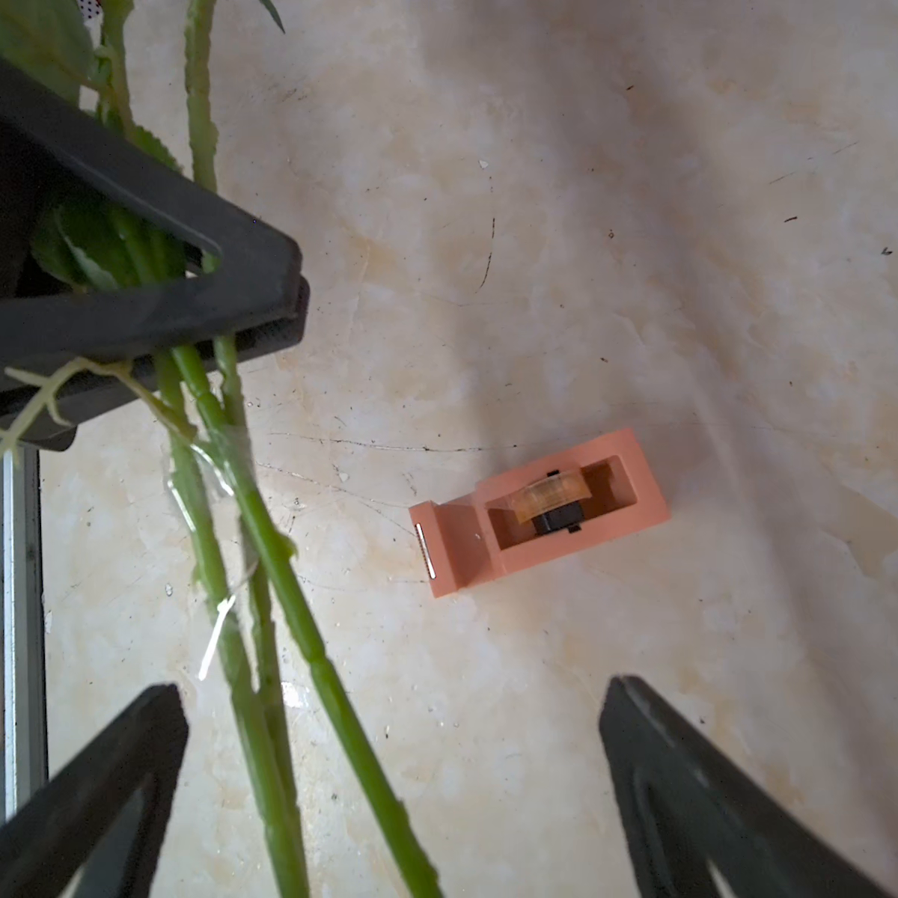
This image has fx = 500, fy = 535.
Input: length the peach-orange tape dispenser please
I need it in centimeters. Reply in plain English.
Output: The real-world length of the peach-orange tape dispenser comes to approximately 11.2 centimeters.
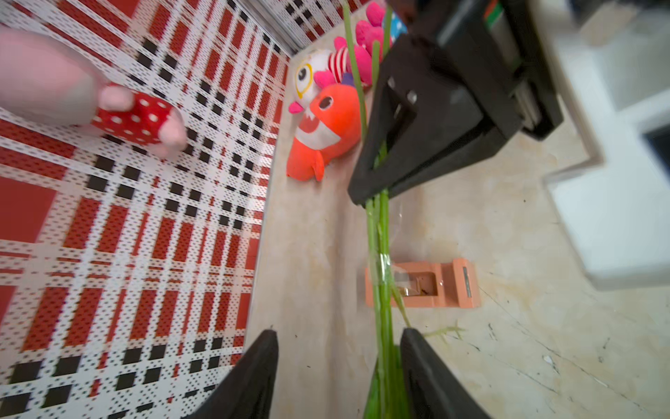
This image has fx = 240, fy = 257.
Input: length the orange fish please
I need it in centimeters. Reply in plain English.
Output: The real-world length of the orange fish comes to approximately 17.0 centimeters.
